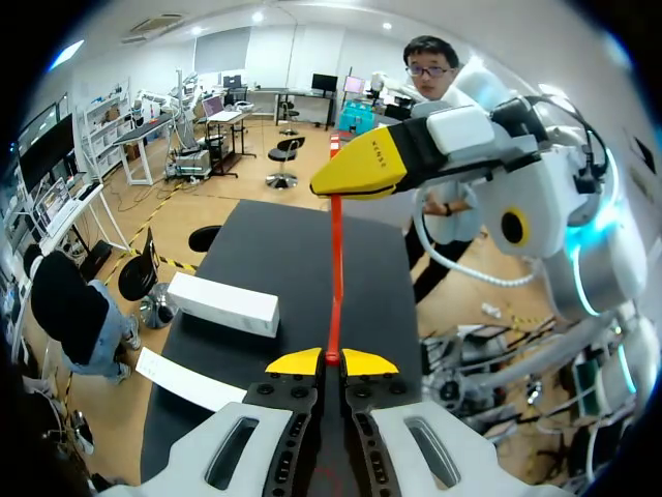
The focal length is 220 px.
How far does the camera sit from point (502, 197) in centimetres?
11.5

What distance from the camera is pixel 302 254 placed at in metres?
0.709

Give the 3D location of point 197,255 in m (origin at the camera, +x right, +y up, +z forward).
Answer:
(-1.148, 0.008, 1.555)

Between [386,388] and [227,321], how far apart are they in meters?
0.509

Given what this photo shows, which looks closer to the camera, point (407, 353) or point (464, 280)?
point (407, 353)

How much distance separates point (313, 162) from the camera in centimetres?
290.3

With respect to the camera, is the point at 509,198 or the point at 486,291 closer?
the point at 509,198

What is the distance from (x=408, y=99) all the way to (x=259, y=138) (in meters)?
2.665

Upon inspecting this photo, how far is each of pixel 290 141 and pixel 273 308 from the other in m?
1.850

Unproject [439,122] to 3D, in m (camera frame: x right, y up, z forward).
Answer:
(0.048, 0.062, 0.080)

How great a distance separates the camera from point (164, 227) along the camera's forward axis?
5.428ft

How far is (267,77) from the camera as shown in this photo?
3532 millimetres

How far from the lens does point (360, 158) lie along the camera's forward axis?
0.320 feet

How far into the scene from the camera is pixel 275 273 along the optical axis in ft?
2.093

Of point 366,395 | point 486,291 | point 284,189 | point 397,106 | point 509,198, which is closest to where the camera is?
point 366,395

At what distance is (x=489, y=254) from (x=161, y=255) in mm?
3497

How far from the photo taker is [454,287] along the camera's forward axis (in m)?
1.785

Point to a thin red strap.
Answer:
(336,269)
